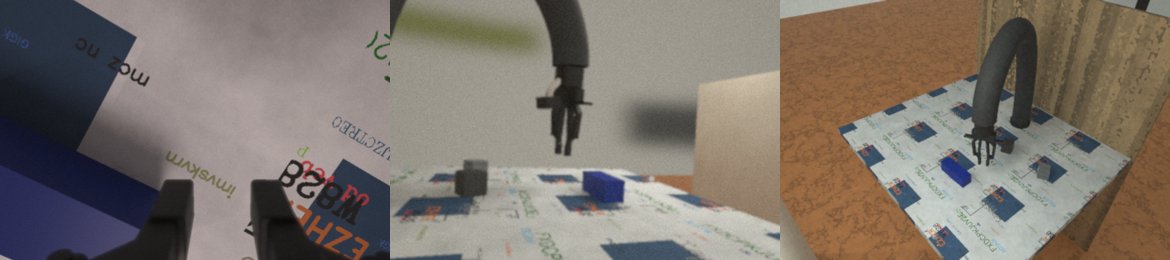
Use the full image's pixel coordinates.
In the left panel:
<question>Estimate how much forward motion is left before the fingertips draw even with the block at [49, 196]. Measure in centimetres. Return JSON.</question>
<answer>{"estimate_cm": 2.7}</answer>
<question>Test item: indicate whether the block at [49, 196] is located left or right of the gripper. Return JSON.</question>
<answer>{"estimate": "left"}</answer>
